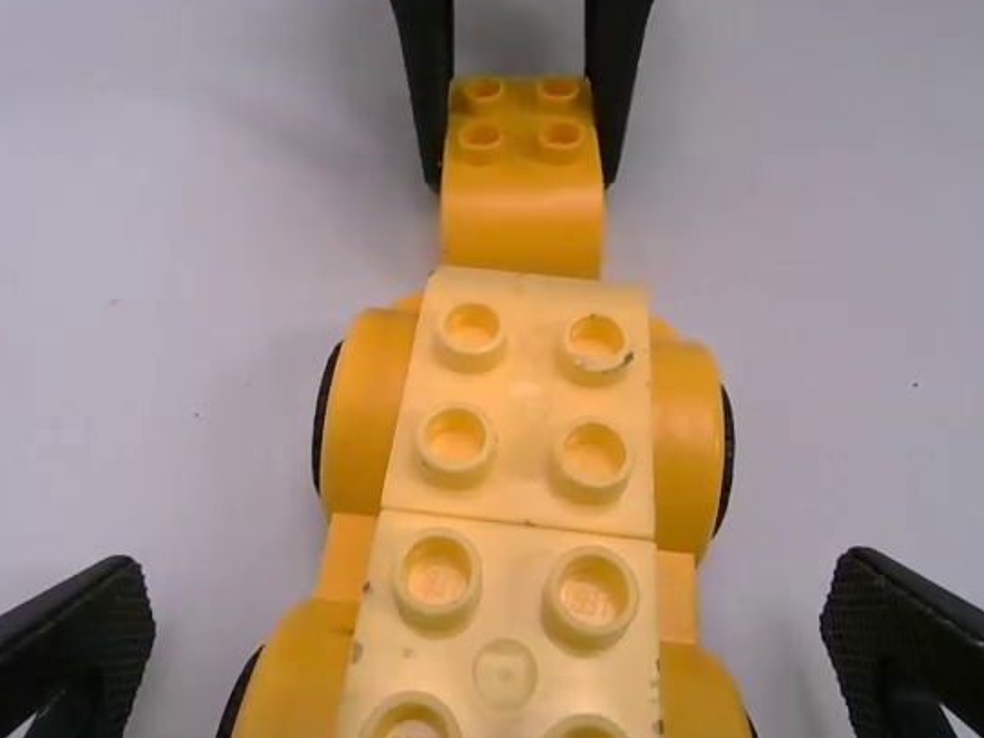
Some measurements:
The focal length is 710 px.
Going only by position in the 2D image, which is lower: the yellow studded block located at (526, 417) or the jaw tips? the jaw tips
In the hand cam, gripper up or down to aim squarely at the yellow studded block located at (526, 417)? up
